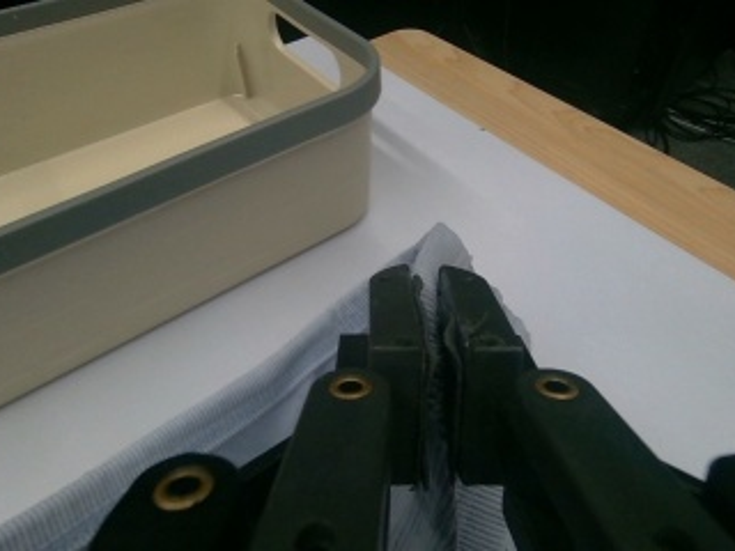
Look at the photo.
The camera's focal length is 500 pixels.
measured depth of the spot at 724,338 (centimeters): 22.6
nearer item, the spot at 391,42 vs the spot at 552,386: spot at 552,386
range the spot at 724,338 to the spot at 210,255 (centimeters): 24.2
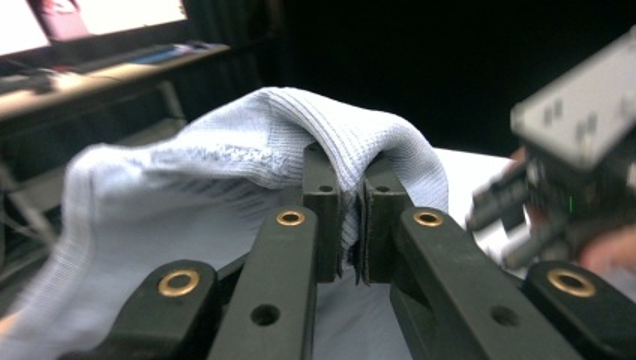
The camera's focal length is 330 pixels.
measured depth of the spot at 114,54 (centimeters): 143.1
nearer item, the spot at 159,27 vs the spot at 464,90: spot at 464,90
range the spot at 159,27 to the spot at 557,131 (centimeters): 177.8
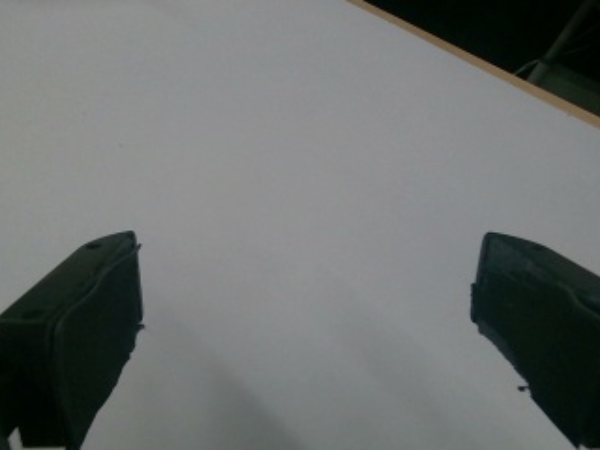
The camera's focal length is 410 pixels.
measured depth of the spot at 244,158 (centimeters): 22.1
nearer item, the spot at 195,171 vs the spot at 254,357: spot at 254,357
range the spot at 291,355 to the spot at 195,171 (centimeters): 10.6
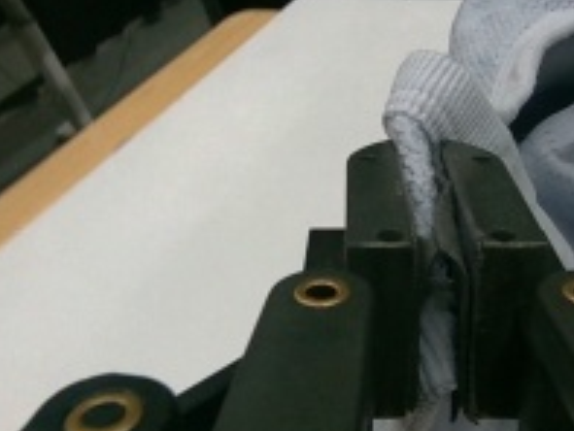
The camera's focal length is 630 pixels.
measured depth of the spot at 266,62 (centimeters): 57.3
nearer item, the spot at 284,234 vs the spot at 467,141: spot at 467,141
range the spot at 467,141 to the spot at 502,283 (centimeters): 4.9
